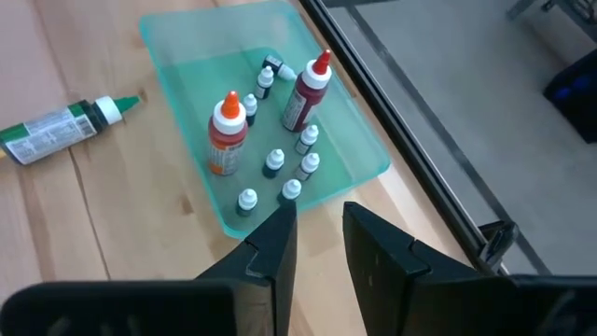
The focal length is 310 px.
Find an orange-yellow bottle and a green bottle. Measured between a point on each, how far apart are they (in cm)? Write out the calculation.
Orange-yellow bottle: at (229, 127), depth: about 25.5 cm
Green bottle: at (35, 138), depth: about 26.8 cm
Difference across the image: about 17.5 cm
Depth difference = 26.8 - 25.5 = 1.3 cm
Total distance = sqrt(difference across the image^2 + depth difference^2) = sqrt(17.5^2 + 1.3^2) = 17.5 cm
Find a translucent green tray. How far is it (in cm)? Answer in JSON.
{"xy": [210, 45], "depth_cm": 38.4}
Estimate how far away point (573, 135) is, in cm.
202.0
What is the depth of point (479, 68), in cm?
208.2
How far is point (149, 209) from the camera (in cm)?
29.8
